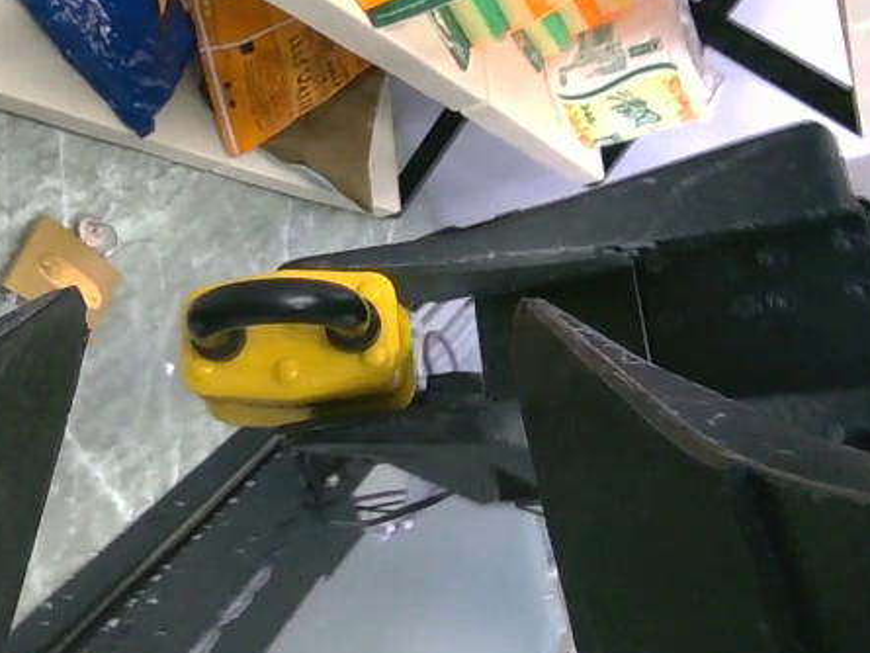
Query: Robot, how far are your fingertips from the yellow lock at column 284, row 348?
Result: 0.4 inches, roughly.
